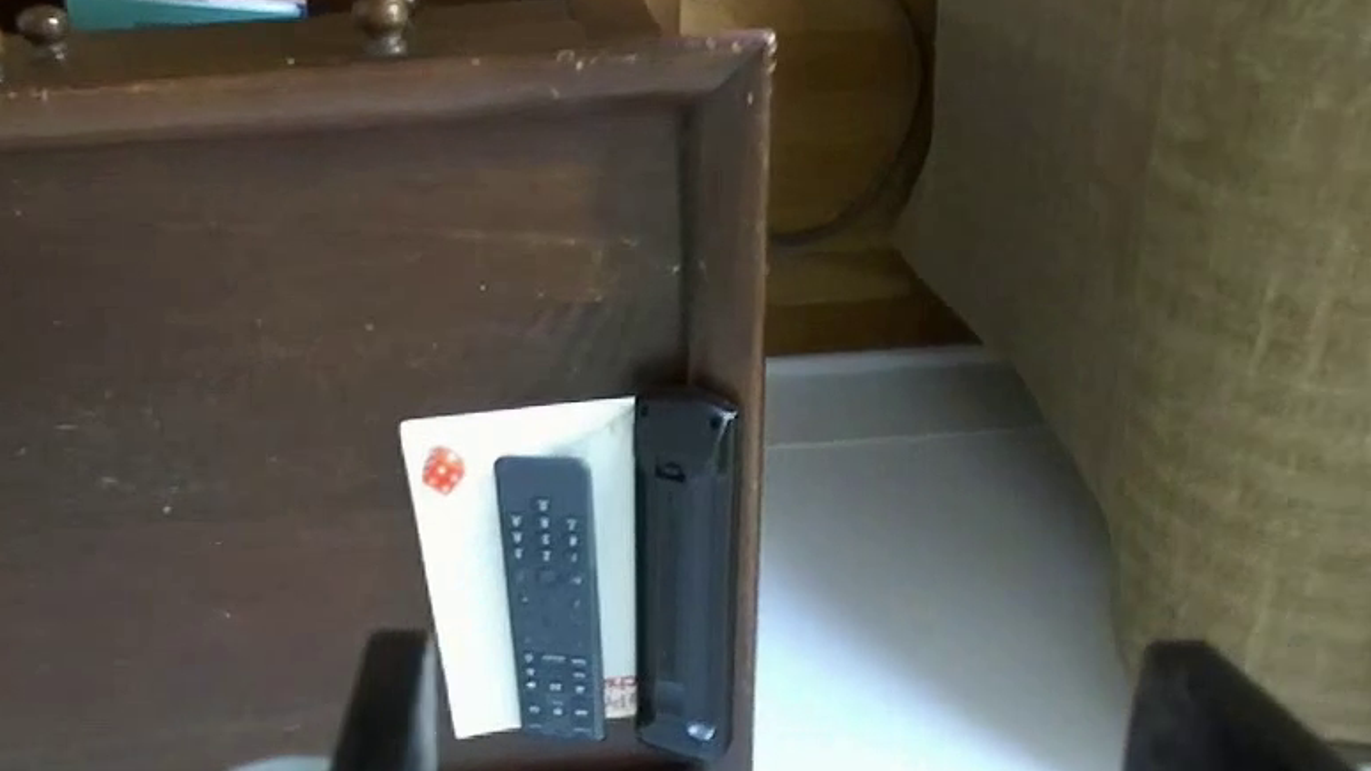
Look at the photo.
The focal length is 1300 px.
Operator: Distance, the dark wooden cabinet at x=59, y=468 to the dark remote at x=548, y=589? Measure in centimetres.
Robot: 24.1 centimeters.
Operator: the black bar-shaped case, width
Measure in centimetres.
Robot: 4.6 centimeters.
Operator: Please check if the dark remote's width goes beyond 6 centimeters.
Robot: No.
